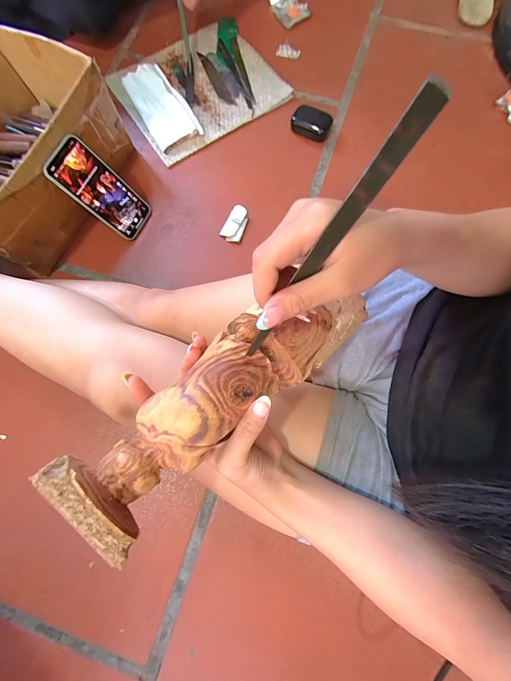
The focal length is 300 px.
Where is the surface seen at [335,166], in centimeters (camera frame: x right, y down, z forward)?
(15.9, -34.5, 58.7)

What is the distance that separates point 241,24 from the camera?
66.1 cm

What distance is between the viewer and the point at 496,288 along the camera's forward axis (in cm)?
29.8

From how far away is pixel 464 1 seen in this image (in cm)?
67.8

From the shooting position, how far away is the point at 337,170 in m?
0.58

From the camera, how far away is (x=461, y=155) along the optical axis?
0.60m

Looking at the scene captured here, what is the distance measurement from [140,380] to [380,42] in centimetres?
89.8

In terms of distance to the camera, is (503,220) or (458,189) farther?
(458,189)

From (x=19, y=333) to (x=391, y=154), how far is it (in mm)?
431

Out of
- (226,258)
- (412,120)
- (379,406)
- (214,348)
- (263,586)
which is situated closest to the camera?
(412,120)

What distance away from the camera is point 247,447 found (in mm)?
236

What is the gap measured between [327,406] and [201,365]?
17.5cm

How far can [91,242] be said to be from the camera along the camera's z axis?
0.57 m

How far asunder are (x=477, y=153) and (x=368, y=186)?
65.1 centimetres

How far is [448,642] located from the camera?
0.23 metres

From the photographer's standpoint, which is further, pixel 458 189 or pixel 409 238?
pixel 458 189

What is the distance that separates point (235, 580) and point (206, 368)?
0.37m

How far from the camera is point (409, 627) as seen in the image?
24.7 centimetres

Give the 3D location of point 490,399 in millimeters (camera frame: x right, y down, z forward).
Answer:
(194, 48, 244)

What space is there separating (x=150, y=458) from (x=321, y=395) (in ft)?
0.69

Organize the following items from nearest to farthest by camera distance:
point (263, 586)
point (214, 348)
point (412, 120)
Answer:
point (412, 120) → point (214, 348) → point (263, 586)

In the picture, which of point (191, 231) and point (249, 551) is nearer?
point (249, 551)

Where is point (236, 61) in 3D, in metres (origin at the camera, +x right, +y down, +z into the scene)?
(-0.042, -0.608, 0.646)
